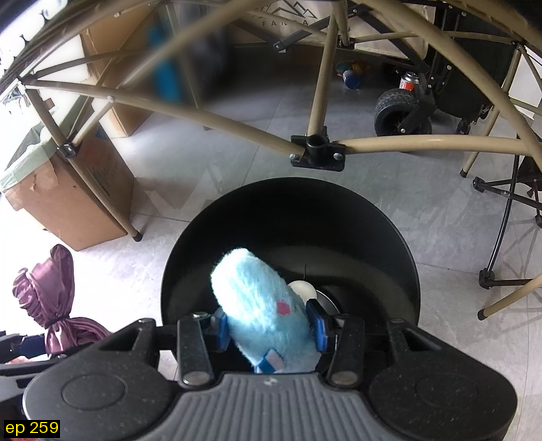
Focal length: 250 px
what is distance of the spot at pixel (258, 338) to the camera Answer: 4.2 inches
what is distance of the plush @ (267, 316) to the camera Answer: 4.2 inches
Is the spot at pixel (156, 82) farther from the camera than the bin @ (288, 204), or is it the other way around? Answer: The spot at pixel (156, 82)
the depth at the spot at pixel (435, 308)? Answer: 16.7 inches
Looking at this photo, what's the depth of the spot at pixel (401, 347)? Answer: 2.6 inches
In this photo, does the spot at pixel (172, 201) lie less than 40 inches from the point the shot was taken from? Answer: Yes
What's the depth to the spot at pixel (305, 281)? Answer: 17.6 inches
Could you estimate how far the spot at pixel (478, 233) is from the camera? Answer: 19.3 inches
